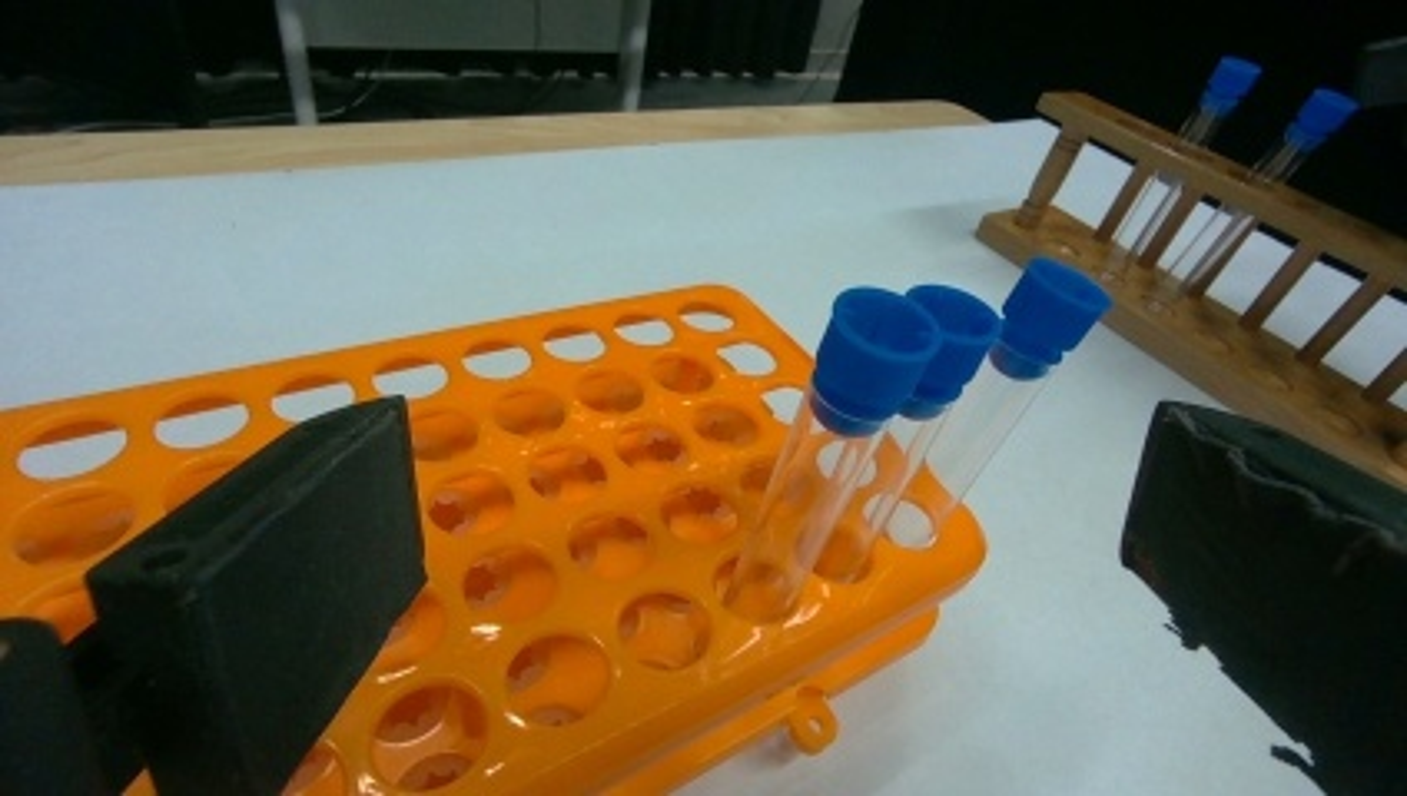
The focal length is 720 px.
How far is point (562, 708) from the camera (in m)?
0.129
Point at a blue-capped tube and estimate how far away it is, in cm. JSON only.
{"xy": [877, 349], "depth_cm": 10.1}
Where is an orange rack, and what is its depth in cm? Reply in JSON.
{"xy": [569, 678], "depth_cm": 13.4}
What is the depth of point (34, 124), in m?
1.425
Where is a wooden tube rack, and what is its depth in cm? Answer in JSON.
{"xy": [1269, 376], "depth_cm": 33.9}
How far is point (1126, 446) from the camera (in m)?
0.298
